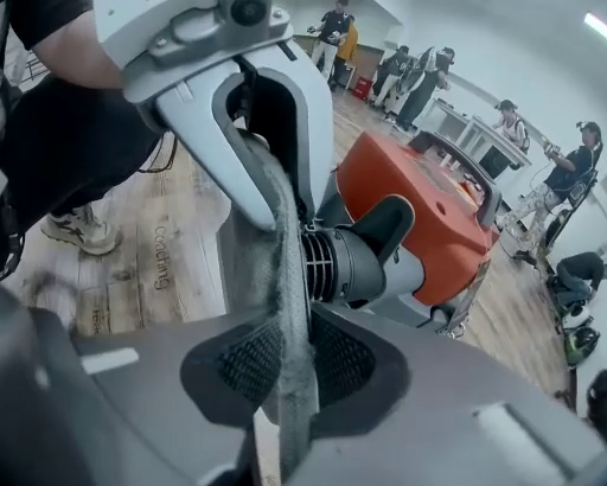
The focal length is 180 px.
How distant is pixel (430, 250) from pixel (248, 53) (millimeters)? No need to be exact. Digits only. 194
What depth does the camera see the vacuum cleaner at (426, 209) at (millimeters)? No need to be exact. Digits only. 126
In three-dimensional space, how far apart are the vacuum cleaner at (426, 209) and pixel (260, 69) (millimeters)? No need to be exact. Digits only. 151
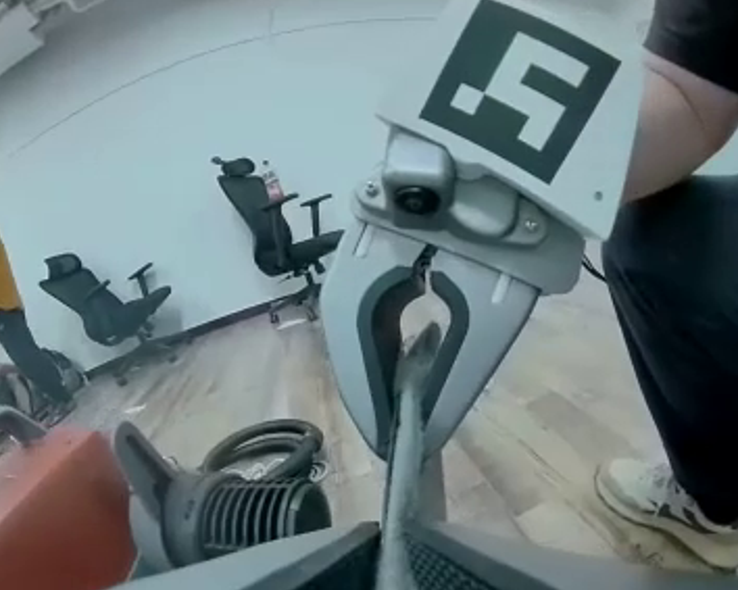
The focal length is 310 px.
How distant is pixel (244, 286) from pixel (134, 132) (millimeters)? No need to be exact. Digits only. 1509
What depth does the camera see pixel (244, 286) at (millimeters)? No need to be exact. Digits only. 2477
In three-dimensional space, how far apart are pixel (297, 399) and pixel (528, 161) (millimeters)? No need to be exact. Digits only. 1024
